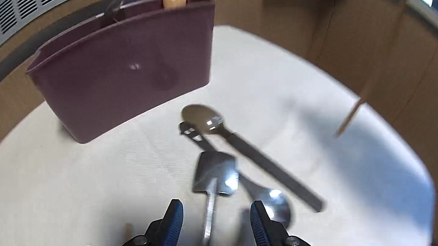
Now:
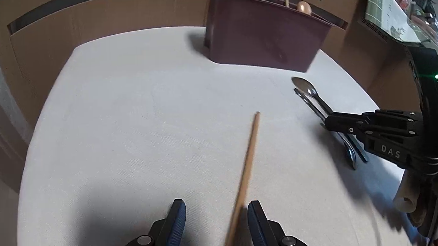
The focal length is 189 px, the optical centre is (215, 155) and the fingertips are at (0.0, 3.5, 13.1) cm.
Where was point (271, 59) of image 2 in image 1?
[153, 92]
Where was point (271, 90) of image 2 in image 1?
[146, 159]
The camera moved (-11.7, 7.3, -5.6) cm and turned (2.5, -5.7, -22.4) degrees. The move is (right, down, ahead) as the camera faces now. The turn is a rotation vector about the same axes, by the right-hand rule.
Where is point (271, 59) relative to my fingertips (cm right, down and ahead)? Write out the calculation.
Same point in image 1: (153, 92)
Lens distortion: too large to triangulate
Estimated depth ≈ 25.3 cm
Right of the camera ≈ 8.5 cm
Down from the camera ≈ -14.5 cm
From the fingertips = (right, down, depth) - fingertips = (8.5, -14.5, 25.3) - (0.0, 3.5, 13.1) = (8.5, -18.0, 12.2) cm
Between the fingers? no
